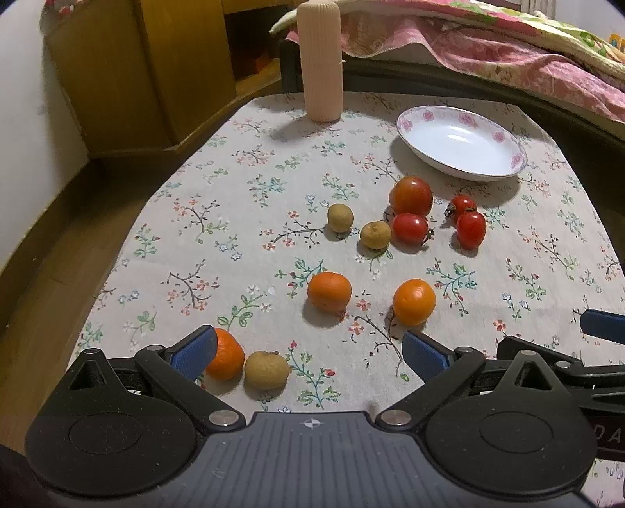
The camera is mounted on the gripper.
how far away is the spot at (68, 248) from the camera in this shot 0.673 metres.
How far does the camera sit from the spot at (102, 372)? 0.064 metres.
Looking at this photo, is the spot at (110, 422) or the spot at (351, 401) farther from where the picture was taken? The spot at (351, 401).
What's the as-the-crow-flies distance from the spot at (102, 372) to the spot at (526, 318)? 0.278 metres.
Compute the depth of the spot at (526, 318) in camera coordinates. 0.197 metres.
In three-dimensional space, how far apart are the spot at (410, 312) and the spot at (351, 401)? 0.074 metres.
Depth check: which is nearer the camera, the spot at (366, 457) or the spot at (410, 312)? The spot at (366, 457).
